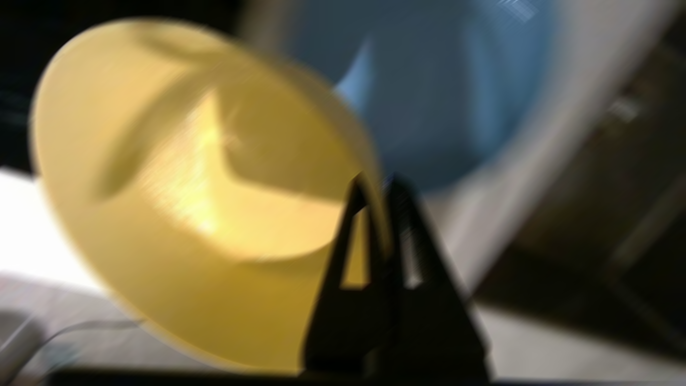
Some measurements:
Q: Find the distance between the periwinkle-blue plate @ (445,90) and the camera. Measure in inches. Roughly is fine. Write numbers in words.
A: eleven inches
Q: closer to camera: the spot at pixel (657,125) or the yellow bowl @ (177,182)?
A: the yellow bowl @ (177,182)
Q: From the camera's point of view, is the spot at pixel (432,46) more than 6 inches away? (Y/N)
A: Y
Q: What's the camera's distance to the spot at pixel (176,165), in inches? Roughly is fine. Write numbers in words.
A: six inches
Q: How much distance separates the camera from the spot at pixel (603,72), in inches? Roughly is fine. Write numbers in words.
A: eleven inches
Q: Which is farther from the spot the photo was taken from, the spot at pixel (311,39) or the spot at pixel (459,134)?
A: the spot at pixel (459,134)
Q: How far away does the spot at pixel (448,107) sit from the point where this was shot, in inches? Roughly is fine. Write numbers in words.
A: eleven inches
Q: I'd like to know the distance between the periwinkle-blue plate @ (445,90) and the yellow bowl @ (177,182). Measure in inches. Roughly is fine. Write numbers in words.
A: eight inches
